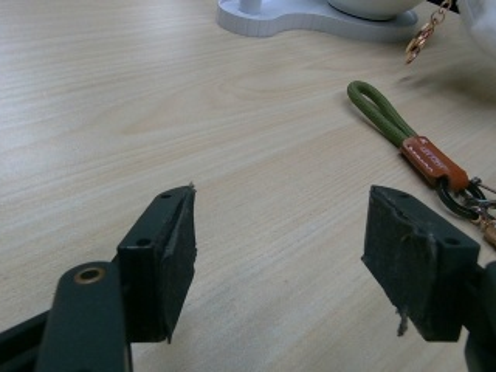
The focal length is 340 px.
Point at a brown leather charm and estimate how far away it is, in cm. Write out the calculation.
Position in the image: (427, 158)
Endpoints: (405, 140), (461, 189)
Size in pixels = √((461 − 405)² + (189 − 140)²) = 74 px
Real size ≈ 4.2 cm
Distance = focal length × real size ÷ size in pixels = 340 × 4.2 ÷ 74 = 19.3 cm
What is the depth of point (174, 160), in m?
0.17
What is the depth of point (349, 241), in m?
0.15
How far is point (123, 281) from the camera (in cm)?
6.7
